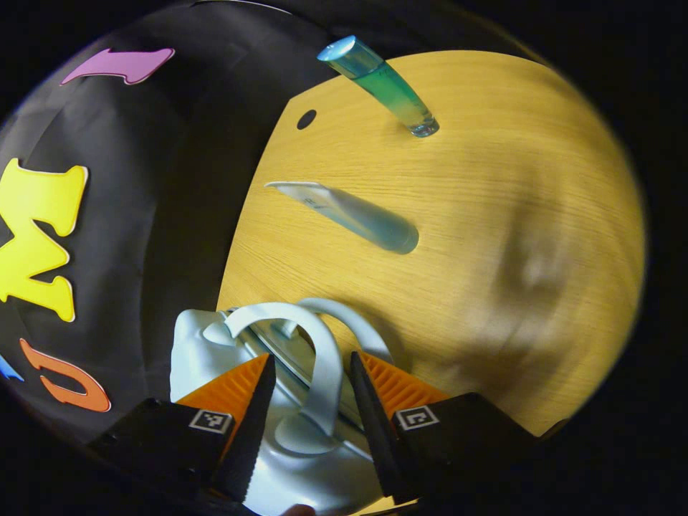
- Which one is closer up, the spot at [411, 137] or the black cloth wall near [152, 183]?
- The spot at [411, 137].
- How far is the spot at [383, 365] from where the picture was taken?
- 11.1 centimetres.
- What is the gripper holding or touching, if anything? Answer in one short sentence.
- The gripper's fingers are open around a handle of the pale blue bag, but they don't appear to be gripping it.
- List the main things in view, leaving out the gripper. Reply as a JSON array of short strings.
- ["pale blue handbag", "pale blue tube", "green and blue bottle", "wooden tabletop", "black backdrop", "colourful letters"]
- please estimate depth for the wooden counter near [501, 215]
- 13.3 centimetres.
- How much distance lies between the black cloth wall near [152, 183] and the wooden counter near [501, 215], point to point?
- 47.4 centimetres.
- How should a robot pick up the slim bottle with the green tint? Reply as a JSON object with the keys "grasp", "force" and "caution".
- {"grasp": "close the fingers around the sides of the body", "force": "gentle but firm", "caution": "it is slim and may be glass, so avoid knocking it over, and don't lift it by the cap, which could come off"}
